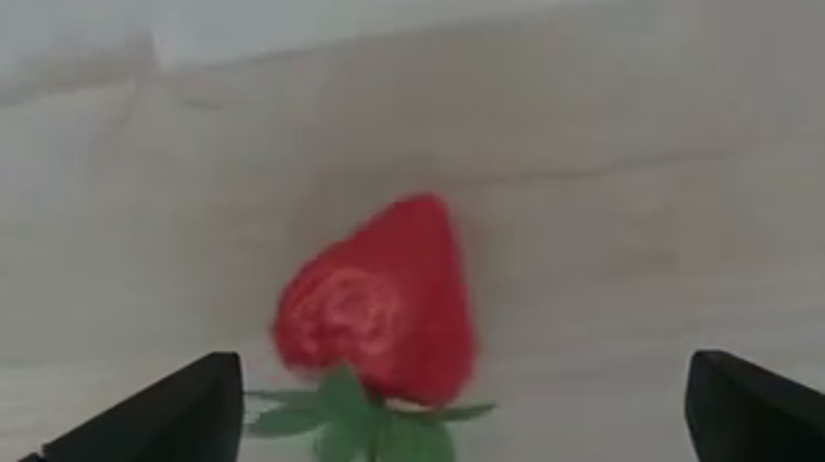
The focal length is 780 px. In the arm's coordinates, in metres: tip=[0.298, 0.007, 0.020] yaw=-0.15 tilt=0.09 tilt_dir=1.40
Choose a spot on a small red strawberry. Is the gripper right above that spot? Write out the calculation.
Small red strawberry: pixel (376, 299)
Going straight down, the gripper lands at: (466, 361)
Offset right in the image ≈ -0.013 m
Offset up in the image ≈ 0.012 m
Image right, in the arm's axes = (cos(yaw), sin(yaw)) = (cos(-0.15), sin(-0.15)) = (0.989, -0.149)
Image up, in the arm's axes = (-sin(yaw), cos(yaw)) = (0.149, 0.989)
Move = offset right * image right + offset up * image up = -0.013 * (0.989, -0.149) + 0.012 * (0.149, 0.989) = (-0.011, 0.014) m
Goal = tip + move = (0.298, 0.007) + (-0.011, 0.014) = (0.287, 0.021) m
Length of the move = sqrt((-0.011)^2 + 0.014^2) = 0.018 m
Lined up (within 0.02 m)? 0.018 < 0.02, so yes
